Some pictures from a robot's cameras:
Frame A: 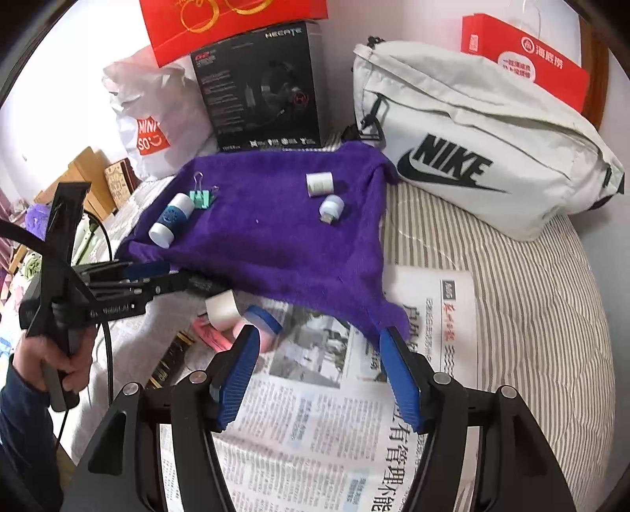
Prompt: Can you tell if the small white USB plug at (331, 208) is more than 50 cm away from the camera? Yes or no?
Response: No.

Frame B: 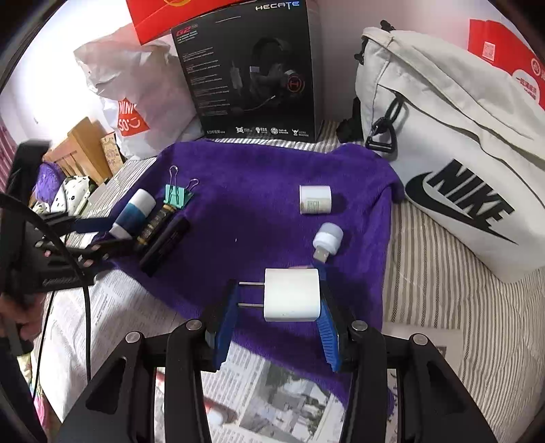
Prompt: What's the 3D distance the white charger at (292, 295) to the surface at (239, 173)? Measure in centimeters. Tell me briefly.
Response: Somewhere around 21.1 cm.

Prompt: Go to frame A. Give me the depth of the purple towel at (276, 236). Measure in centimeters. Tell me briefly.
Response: The purple towel at (276, 236) sits about 26.8 cm away.

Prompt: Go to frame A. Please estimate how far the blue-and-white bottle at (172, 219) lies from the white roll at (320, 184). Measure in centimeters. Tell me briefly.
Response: 20.0 cm

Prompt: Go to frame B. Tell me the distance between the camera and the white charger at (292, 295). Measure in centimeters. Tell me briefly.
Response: Looks like 9.8 cm.

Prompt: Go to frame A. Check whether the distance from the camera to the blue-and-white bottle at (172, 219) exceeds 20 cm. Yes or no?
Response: Yes.

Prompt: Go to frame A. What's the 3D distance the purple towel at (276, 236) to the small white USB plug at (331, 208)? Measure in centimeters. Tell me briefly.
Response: That's roughly 6.9 cm.

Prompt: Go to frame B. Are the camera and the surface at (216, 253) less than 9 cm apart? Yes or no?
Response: No.

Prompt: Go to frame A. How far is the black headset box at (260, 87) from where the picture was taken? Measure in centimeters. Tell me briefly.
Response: Roughly 30.3 cm.

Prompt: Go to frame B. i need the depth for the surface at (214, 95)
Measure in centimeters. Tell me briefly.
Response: 27.4 cm.

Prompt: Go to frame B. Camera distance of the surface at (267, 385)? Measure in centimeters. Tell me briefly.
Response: I'd say 13.6 cm.

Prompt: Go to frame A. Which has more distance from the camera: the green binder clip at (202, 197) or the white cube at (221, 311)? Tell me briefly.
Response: the green binder clip

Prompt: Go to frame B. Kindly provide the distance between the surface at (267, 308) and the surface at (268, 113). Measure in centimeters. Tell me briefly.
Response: Just about 28.7 cm.

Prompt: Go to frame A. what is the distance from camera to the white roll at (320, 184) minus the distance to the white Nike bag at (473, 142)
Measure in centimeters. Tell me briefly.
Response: That's about 8.7 cm.

